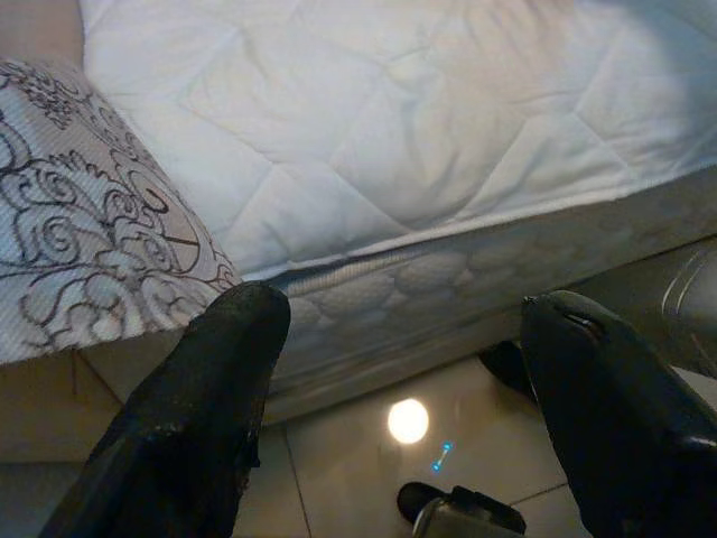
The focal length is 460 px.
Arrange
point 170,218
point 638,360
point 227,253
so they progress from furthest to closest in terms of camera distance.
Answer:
point 227,253, point 170,218, point 638,360

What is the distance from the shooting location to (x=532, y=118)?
0.35 metres

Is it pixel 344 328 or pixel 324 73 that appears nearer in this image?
pixel 324 73

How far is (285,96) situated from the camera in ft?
1.14

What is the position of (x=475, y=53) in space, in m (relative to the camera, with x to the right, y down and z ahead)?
(0.091, -0.171, 0.363)

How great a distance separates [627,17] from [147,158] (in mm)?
390

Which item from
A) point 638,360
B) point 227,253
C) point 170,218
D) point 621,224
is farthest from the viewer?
point 621,224

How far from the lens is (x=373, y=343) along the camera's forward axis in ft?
1.69

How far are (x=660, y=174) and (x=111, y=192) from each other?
15.94 inches

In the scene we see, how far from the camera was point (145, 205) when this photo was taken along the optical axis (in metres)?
0.24

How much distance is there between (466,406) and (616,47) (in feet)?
2.01

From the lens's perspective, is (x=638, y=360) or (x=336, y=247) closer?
(x=638, y=360)

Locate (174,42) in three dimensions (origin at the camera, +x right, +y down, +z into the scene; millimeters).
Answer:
(-156, -187, 377)

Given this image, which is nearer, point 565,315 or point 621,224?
point 565,315

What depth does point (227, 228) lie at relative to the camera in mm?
321

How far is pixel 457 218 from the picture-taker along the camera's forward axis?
36.2cm

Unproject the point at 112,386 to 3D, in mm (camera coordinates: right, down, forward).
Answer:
(-222, 105, 404)

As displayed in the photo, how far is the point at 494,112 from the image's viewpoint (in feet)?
1.15

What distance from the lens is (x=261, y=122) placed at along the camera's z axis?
341 mm

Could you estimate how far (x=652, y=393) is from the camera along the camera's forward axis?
64mm

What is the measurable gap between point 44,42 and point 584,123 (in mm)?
431

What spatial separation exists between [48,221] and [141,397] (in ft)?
0.43

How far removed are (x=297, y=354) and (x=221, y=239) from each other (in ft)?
0.61
